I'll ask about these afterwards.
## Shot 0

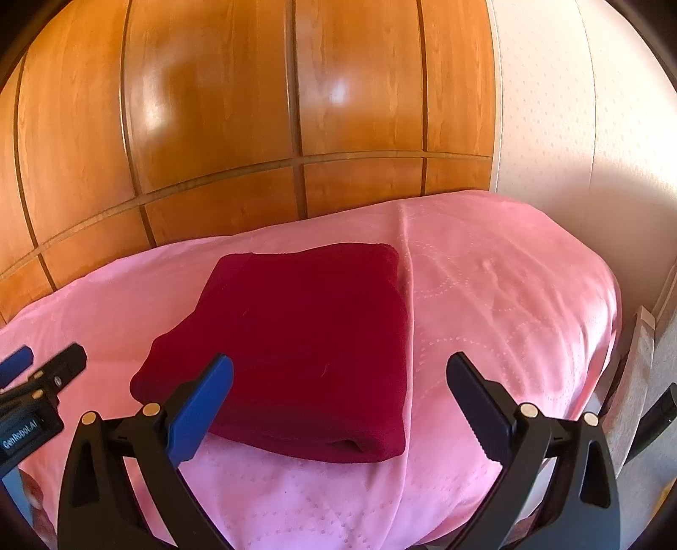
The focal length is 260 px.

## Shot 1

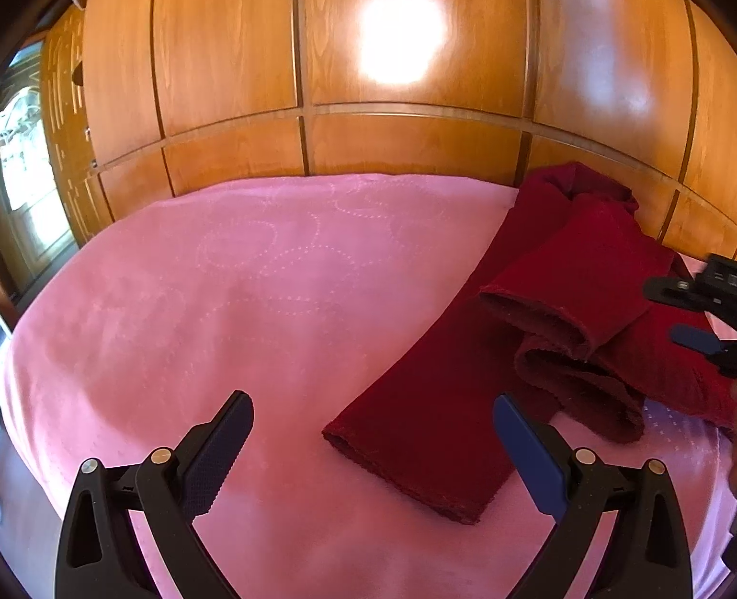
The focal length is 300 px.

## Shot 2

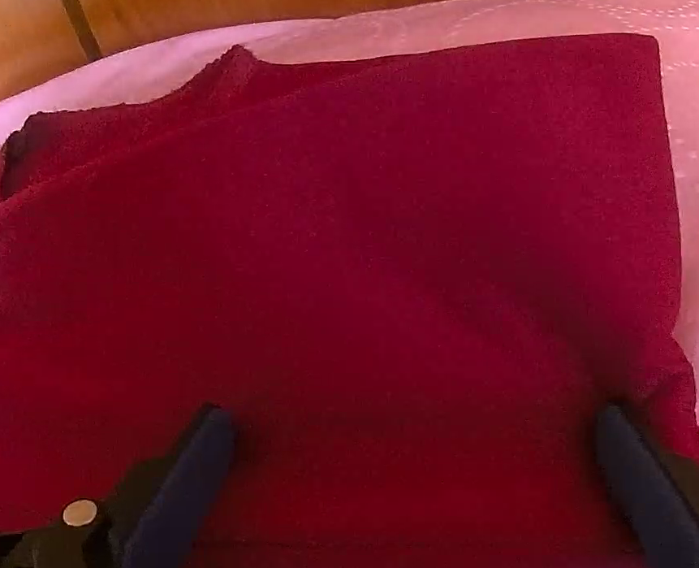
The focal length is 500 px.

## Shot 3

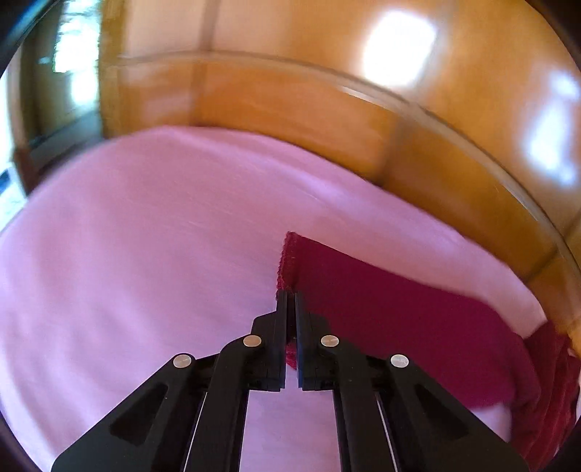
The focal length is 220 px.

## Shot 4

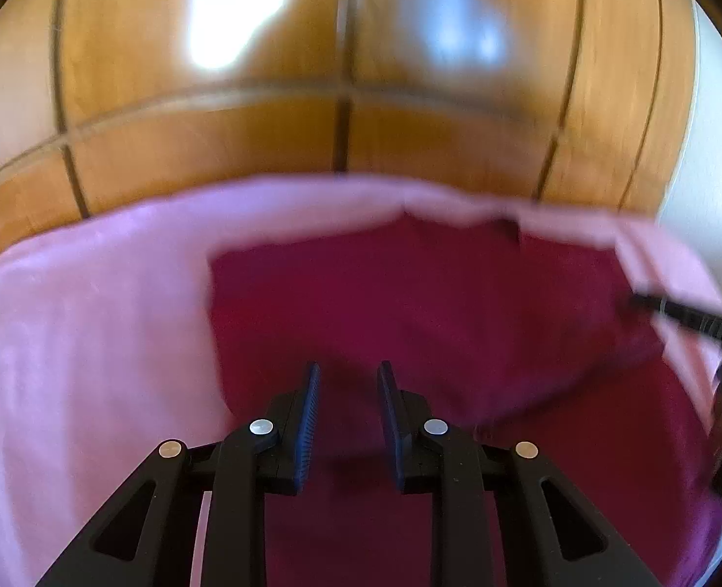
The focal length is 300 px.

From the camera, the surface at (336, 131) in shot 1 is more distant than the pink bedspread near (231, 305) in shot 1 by 18.7 centimeters.
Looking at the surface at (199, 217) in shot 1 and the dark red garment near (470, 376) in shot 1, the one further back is the surface at (199, 217) in shot 1.
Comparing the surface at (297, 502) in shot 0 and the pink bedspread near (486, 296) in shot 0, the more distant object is the pink bedspread near (486, 296) in shot 0.
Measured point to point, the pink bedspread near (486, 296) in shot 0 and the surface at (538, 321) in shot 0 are 8.5 centimeters apart.
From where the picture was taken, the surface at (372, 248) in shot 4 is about 23.3 centimeters away.
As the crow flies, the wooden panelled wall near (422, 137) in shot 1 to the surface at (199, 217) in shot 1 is 37.3 centimeters.
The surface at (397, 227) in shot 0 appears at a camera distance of 47.6 centimeters.
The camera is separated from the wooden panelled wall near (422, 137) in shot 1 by 42.3 centimeters.
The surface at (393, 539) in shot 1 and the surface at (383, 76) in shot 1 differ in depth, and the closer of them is the surface at (393, 539) in shot 1.
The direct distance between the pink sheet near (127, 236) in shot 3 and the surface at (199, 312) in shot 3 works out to 10.4 centimeters.
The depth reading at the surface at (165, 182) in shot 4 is 32.4 centimeters.
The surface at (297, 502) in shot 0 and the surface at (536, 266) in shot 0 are 48.5 centimeters apart.
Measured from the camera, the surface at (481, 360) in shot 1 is 18.1 centimeters away.
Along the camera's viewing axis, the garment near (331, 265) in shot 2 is 12.7 centimeters out.
